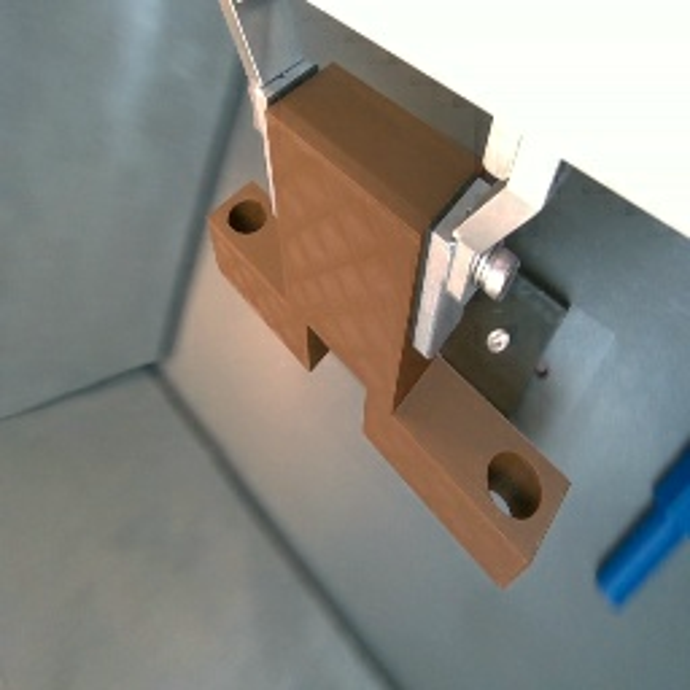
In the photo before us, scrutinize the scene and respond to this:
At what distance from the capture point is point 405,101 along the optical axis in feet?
0.859

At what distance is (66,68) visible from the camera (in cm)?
30.2

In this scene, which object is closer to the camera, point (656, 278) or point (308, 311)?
point (308, 311)

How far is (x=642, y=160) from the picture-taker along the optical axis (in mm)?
65

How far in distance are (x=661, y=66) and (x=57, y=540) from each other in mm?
429

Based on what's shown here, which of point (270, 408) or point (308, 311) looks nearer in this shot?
point (308, 311)

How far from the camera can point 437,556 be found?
0.279 meters

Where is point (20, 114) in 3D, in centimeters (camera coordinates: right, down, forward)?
(-23.2, -12.6, 30.4)

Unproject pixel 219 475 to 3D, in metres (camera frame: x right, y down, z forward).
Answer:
(-0.102, 0.086, 0.365)

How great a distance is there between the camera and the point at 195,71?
31.5cm

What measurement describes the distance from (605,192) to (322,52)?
7.51 inches

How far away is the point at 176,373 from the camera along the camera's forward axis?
39.8 centimetres

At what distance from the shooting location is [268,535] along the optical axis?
0.344 metres

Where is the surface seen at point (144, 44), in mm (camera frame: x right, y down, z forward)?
(-141, -164, 304)

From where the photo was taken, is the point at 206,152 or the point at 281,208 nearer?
the point at 281,208

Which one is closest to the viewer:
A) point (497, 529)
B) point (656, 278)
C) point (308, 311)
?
point (497, 529)

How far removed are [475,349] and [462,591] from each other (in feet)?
0.397

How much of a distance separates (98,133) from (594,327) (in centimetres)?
35.4

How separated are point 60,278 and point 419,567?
0.336 m

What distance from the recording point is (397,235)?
110 mm

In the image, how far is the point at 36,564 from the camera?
1.116ft

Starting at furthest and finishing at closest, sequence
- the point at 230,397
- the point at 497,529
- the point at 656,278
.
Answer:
the point at 230,397 → the point at 656,278 → the point at 497,529
